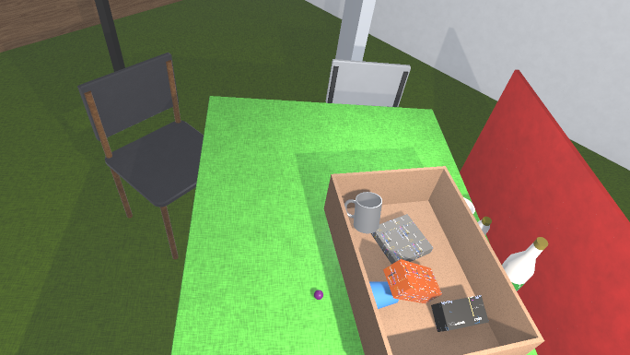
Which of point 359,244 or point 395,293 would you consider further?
point 359,244

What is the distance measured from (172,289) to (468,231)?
4.868ft

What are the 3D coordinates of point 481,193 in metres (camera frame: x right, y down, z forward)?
(0.833, 0.079, 1.985)

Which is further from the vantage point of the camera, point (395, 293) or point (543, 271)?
point (543, 271)

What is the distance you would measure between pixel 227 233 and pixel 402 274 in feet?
1.790

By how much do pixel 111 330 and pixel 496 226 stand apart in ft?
5.944

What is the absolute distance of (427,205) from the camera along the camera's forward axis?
1.443 m

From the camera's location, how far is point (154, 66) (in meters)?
1.908

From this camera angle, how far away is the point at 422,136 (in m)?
1.710

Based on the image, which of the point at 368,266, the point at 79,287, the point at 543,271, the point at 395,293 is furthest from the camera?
the point at 79,287

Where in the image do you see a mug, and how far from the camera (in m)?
(364,214), 1.242 m

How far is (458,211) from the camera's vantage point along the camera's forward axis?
1271mm

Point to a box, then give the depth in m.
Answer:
(460,313), 1.084 m

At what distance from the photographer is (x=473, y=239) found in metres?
1.198

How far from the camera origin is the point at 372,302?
979 mm

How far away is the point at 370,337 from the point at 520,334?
39.7 cm

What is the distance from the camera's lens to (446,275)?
1.250 meters

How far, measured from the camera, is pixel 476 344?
3.629 feet

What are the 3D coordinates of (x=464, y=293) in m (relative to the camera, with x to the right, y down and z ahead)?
(0.458, 0.355, 1.212)
